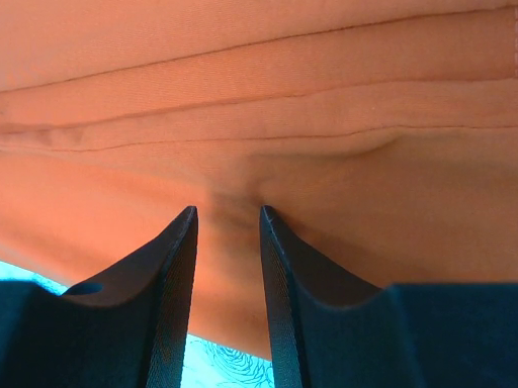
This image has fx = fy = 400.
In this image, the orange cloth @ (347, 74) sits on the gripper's right.
